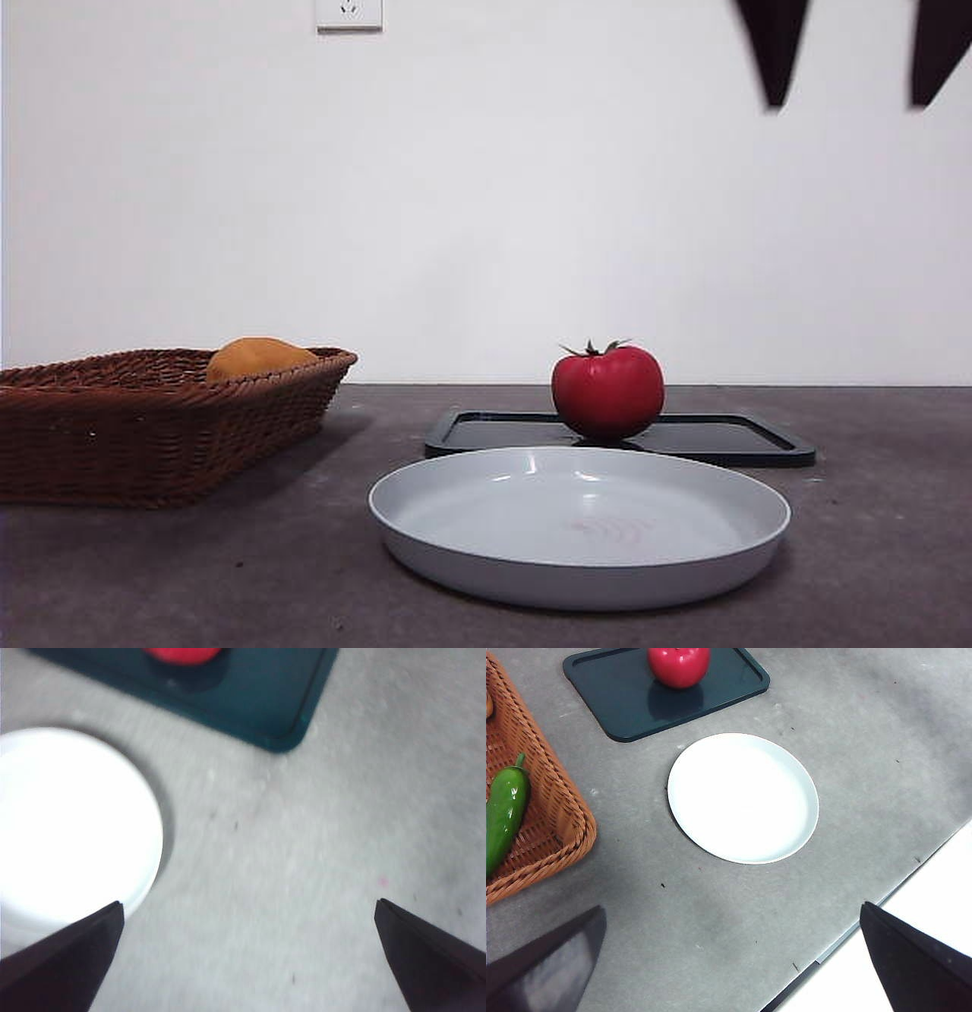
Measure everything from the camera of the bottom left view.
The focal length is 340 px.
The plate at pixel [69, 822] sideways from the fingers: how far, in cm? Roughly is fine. left by 16
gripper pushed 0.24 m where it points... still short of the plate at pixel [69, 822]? no
